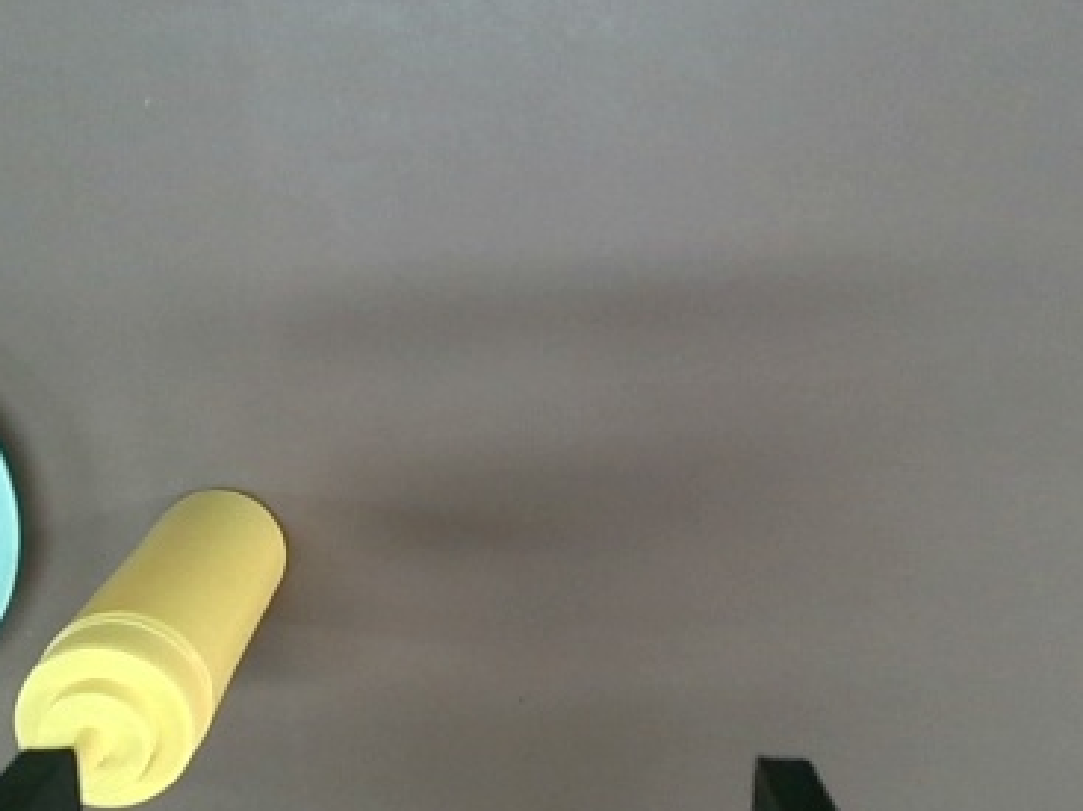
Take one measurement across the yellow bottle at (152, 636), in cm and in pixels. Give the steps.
Actual span: about 6.0 cm
Edge pixels: (100, 591), (221, 695)
Span in pixels = sqrt((221 - 100)^2 + (695 - 591)^2) = 160 px
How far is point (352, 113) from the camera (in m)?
0.503
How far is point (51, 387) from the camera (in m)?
0.529
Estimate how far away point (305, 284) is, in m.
0.518
